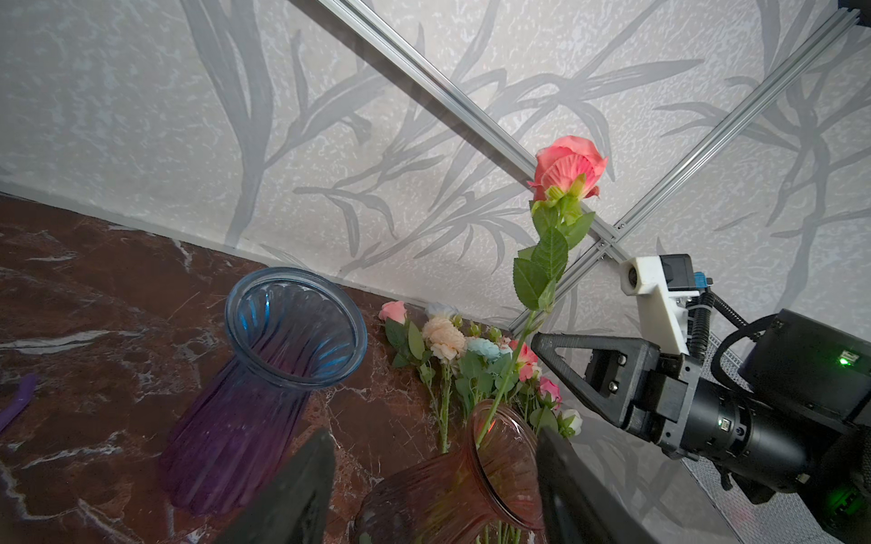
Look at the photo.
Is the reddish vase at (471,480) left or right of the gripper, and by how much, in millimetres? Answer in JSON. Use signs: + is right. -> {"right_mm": 30}
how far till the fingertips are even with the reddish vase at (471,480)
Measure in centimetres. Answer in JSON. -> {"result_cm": 8.6}
